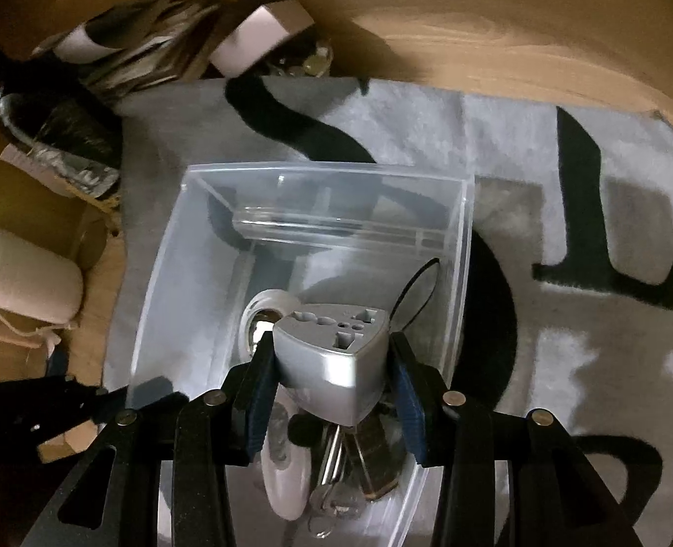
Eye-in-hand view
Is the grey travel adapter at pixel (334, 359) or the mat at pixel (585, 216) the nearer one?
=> The grey travel adapter is nearer.
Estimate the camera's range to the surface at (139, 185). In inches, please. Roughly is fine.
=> It's roughly 9 in from the lens.
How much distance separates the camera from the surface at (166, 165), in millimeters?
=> Around 227 mm.
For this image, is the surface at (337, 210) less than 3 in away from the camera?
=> no
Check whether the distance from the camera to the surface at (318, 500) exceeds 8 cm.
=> yes
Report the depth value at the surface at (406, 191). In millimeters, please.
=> Around 143 mm.
